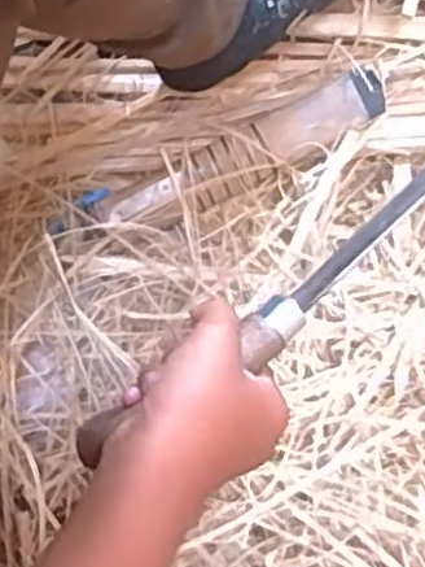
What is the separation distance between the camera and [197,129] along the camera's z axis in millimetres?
701

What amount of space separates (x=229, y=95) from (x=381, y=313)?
22.5 centimetres

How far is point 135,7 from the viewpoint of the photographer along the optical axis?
0.478 m

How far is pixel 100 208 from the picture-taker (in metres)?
0.688

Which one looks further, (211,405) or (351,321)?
(351,321)

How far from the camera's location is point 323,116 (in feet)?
2.259

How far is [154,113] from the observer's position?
0.713 metres

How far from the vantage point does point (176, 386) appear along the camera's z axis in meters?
0.412

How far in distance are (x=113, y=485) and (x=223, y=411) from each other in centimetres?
6.3

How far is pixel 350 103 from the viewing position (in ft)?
2.260

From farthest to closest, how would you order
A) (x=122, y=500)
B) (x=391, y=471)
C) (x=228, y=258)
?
(x=228, y=258), (x=391, y=471), (x=122, y=500)

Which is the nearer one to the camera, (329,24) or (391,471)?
(391,471)

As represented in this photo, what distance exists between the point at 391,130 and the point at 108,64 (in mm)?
255

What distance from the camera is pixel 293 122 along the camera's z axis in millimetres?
689

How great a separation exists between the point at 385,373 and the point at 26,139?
35.6 centimetres

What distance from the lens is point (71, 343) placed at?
2.143 feet

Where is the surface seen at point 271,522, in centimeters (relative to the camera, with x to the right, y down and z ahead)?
(3.9, 16.2, 60.6)

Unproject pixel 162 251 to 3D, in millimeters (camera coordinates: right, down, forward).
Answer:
(-41, -27, 685)

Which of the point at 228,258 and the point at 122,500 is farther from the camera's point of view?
the point at 228,258

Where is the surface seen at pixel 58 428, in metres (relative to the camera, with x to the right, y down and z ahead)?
(-0.120, 0.111, 0.655)

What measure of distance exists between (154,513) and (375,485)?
0.261m

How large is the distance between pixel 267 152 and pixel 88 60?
0.185m

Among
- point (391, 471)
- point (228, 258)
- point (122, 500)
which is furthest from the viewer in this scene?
point (228, 258)
